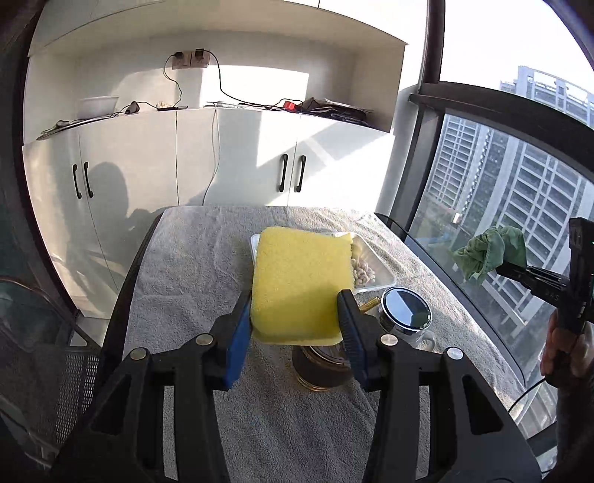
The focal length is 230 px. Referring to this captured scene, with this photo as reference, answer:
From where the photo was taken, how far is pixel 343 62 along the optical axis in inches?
35.52

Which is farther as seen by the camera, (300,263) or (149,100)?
(149,100)

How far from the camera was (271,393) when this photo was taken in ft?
0.804

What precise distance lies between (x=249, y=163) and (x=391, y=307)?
23.88 inches

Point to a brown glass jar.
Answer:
[318,371]

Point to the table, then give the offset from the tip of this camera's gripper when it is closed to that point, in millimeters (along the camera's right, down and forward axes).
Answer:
(193,261), offset (-209, 14, 307)

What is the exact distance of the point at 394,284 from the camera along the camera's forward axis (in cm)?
42.2

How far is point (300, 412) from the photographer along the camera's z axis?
226 mm

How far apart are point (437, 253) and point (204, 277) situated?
1036 mm

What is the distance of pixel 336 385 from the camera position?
0.740 feet

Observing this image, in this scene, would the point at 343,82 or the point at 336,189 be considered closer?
the point at 336,189

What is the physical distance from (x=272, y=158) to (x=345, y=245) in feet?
2.071

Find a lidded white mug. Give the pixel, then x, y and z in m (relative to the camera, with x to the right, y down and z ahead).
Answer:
(407,316), at (0.134, 0.094, 0.237)

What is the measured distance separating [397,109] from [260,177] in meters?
0.584

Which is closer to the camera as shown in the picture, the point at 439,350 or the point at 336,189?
the point at 439,350

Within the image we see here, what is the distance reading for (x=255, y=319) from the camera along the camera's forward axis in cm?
10.5

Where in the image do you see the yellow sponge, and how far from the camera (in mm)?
(300,282), 120 mm

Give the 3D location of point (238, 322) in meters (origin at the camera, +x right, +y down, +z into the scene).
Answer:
(-0.024, 0.037, 0.092)

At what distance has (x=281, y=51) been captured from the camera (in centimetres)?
81.2

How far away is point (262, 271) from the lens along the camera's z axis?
120 millimetres

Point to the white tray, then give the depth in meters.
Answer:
(378, 269), 0.478 meters

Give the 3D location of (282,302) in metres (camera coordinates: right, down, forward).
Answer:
(-0.006, 0.033, 0.112)
